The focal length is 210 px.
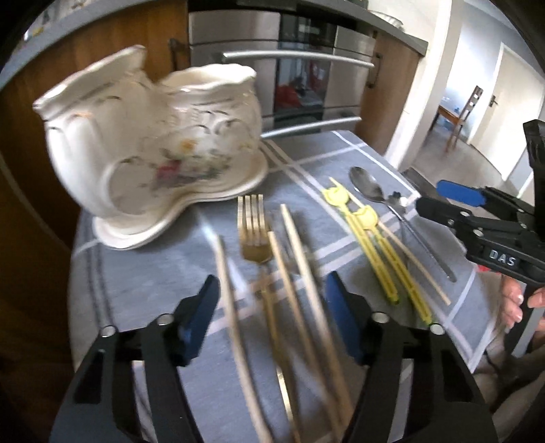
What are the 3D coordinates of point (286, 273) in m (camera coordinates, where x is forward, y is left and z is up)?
(0.162, -0.011, -0.038)

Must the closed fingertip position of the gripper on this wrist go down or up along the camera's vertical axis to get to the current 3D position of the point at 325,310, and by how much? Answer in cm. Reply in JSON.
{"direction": "down", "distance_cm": 3.0}

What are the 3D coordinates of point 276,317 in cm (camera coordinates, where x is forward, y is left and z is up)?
(14.2, -0.3, -6.6)

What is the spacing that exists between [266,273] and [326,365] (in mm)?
85

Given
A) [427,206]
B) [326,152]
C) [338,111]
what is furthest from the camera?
[338,111]

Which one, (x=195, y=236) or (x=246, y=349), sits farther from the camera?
(x=195, y=236)

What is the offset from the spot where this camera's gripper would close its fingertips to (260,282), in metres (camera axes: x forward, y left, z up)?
(0.027, 0.010, -0.009)

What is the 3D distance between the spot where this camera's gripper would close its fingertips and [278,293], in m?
0.029

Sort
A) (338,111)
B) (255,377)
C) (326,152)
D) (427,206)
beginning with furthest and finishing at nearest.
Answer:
(338,111) > (326,152) > (427,206) > (255,377)

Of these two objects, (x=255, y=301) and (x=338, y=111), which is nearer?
(x=255, y=301)

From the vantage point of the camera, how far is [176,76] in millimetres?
133

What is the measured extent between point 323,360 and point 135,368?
0.140 meters

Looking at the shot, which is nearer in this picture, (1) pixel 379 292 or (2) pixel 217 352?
(2) pixel 217 352

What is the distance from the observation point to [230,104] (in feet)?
0.404

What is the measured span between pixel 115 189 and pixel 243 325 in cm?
12.6

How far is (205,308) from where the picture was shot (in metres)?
0.093

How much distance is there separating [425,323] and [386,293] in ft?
0.177

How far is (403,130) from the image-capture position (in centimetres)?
88.9

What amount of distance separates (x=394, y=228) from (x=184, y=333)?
8.42 inches

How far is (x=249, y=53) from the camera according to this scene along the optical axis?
309 mm

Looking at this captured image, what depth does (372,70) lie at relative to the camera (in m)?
0.533

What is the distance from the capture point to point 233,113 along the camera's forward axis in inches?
5.03

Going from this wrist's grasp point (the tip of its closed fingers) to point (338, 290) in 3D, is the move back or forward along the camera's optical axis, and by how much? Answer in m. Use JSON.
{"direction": "back", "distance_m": 0.033}

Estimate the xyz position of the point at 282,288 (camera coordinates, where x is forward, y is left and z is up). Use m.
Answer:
(0.156, -0.007, -0.049)

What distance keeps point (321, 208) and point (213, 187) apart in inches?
4.20

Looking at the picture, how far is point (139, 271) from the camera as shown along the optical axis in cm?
15.2

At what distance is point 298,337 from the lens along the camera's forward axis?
133 millimetres
